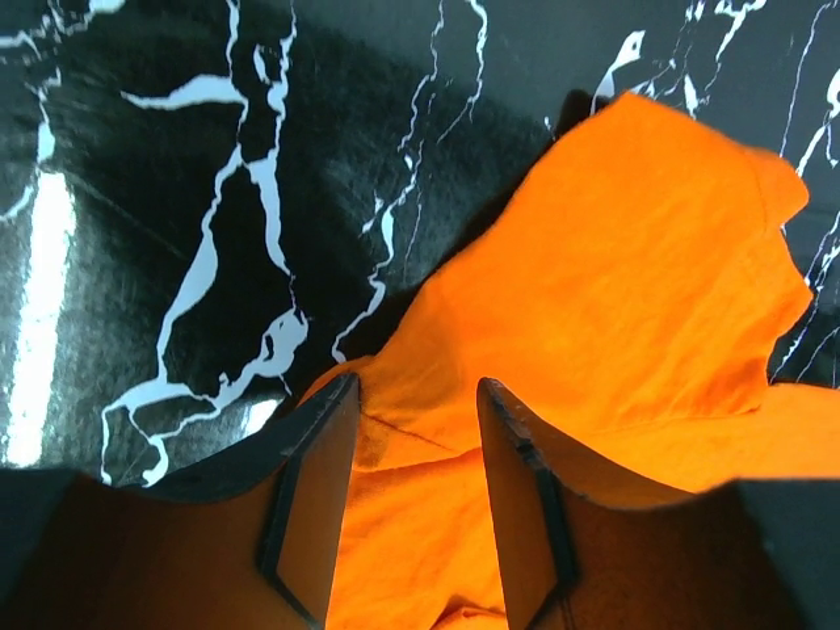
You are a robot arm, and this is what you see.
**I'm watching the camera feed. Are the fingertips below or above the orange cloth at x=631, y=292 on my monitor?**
Below

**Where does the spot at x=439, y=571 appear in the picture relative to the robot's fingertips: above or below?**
Below

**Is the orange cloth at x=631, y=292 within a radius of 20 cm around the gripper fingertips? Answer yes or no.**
Yes

